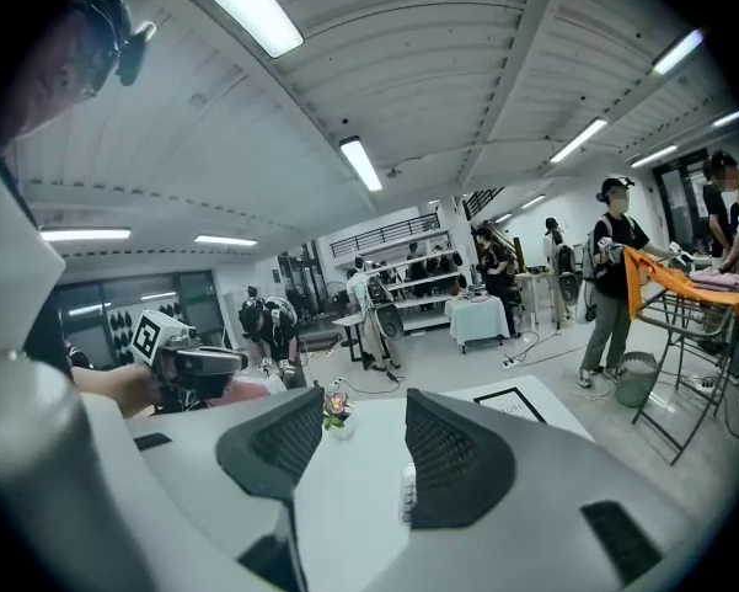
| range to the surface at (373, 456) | 417 millimetres |
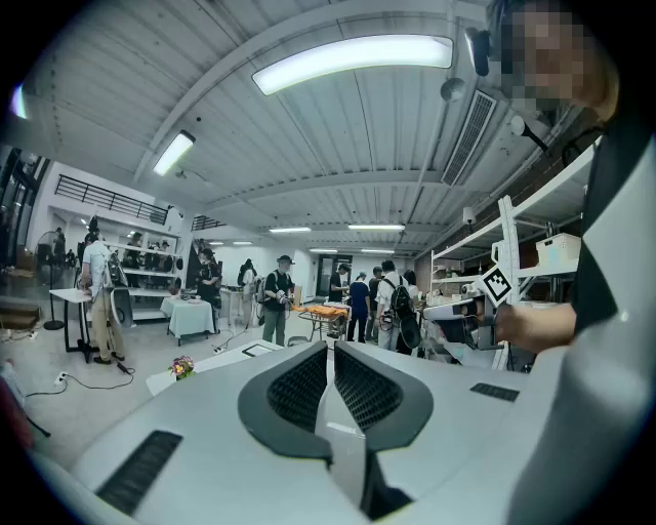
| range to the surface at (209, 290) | 2422 millimetres |
